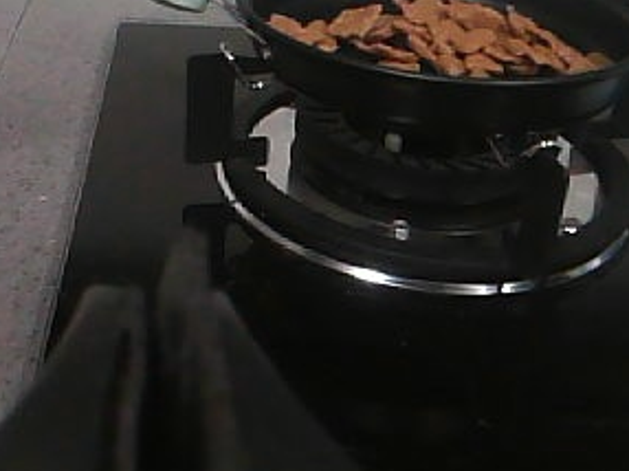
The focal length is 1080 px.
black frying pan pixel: (451, 49)
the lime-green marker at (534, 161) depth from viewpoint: no lime-green marker in this image
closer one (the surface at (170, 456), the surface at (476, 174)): the surface at (170, 456)
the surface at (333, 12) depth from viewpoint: 49.2 centimetres
